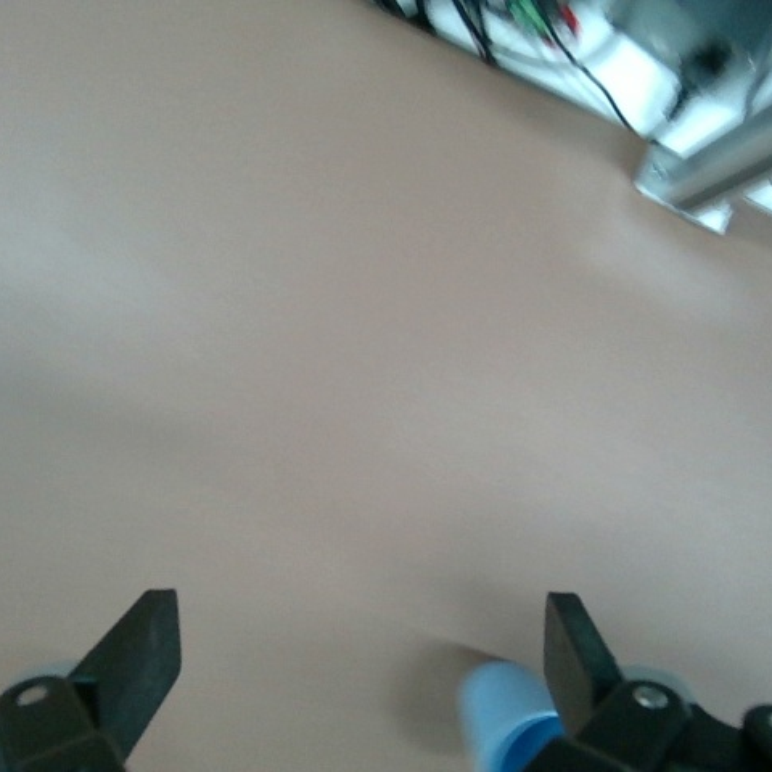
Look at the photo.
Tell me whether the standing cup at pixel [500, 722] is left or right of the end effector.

Hmm, right.

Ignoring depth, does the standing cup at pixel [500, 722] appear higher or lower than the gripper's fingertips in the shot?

The standing cup at pixel [500, 722] is lower in the shot.

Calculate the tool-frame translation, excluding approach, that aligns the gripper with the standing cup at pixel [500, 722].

Go 7.3cm to the right and 16.6cm down.

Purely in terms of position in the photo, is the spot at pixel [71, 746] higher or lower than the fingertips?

In the photo, the spot at pixel [71, 746] appears lower than the fingertips.

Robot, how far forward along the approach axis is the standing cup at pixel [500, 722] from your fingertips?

Approximately 21.5cm.

